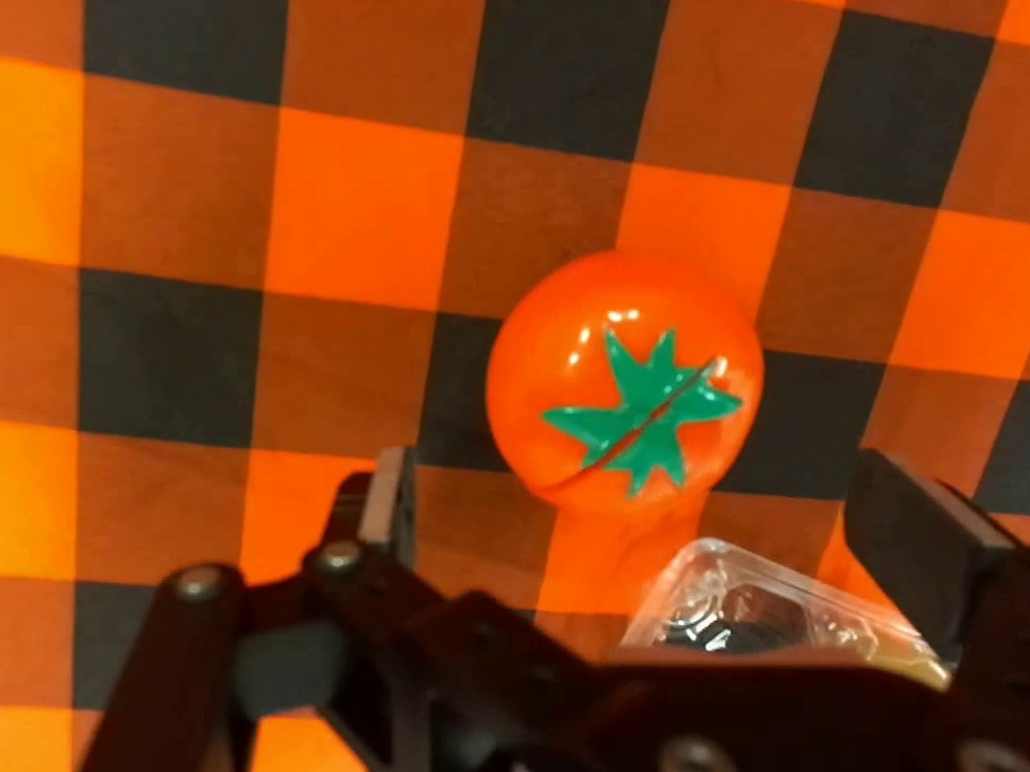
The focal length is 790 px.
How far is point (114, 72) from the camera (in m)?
0.167
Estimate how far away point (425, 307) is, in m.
0.186
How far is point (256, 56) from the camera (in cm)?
16.8
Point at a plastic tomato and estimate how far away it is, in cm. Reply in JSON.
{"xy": [543, 365], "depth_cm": 15.6}
